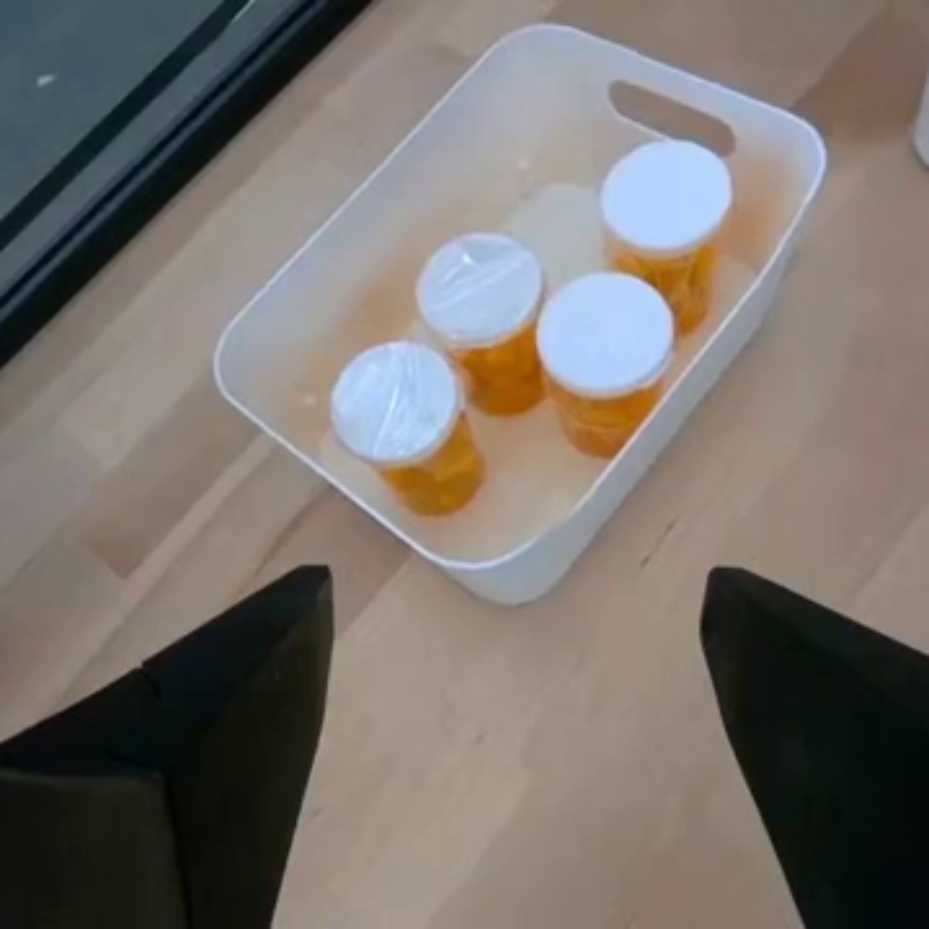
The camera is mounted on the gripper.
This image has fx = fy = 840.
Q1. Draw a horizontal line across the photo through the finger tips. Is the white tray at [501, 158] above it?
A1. Yes

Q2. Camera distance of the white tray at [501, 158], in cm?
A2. Roughly 36.7 cm

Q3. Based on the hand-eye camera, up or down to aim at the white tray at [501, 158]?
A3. Up

